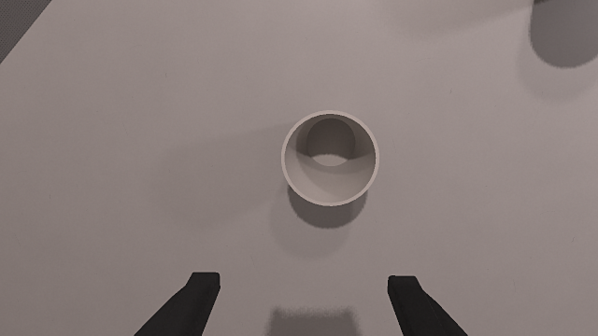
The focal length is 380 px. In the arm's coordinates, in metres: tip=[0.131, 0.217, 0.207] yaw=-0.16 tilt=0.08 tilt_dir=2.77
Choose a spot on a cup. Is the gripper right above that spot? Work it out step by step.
Cup: at (330, 158)
Spot straight below the gripper: (324, 145)
Offset right in the picture: about 0.005 m
Offset up in the picture: about -0.014 m
Picture right, in the arm's axes = (cos(yaw), sin(yaw)) = (cos(-0.16), sin(-0.16)) = (0.987, -0.159)
Picture up, in the arm's axes = (-sin(yaw), cos(yaw)) = (0.159, 0.987)
Move = offset right * picture right + offset up * picture up = 0.005 * (0.987, -0.159) + (-0.014) * (0.159, 0.987) = (0.003, -0.015) m
New position = tip + move = (0.131, 0.217) + (0.003, -0.015) = (0.134, 0.202) m
Distance to move = sqrt(0.003^2 + (-0.015)^2) = 0.015 m
Lined up (within 0.02 m)? 0.015 < 0.02, so yes
